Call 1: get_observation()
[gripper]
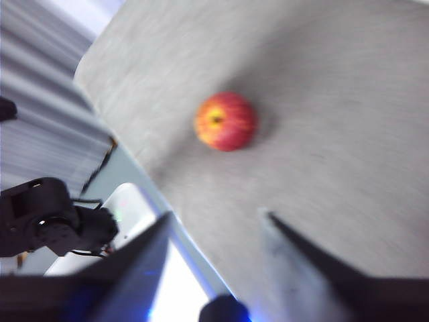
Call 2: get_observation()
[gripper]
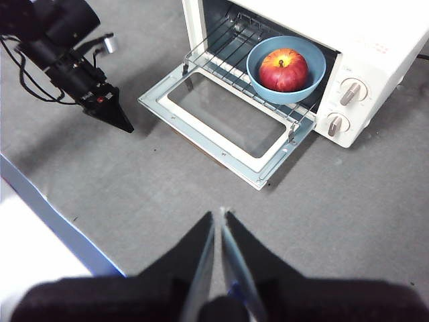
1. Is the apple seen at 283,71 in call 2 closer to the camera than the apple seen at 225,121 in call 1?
No
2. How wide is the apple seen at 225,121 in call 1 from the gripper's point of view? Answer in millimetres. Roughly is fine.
~76 millimeters
